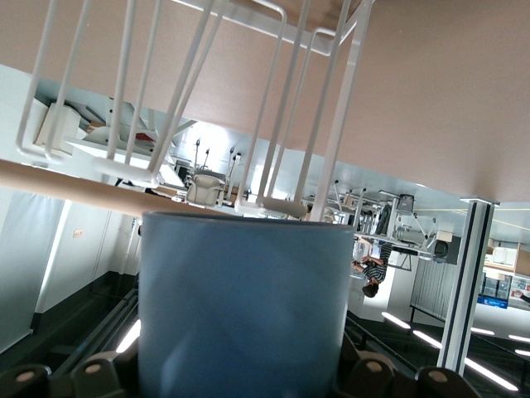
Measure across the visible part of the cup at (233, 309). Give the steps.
Actual size: about 6.8 cm
Edge pixels: (138, 304), (346, 316)
Apparent size = sqrt((346 - 138)^2 + (316 - 304)^2) = 208 px
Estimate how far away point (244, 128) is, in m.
0.573
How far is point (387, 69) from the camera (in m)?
0.287
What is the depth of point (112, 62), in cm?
40.8
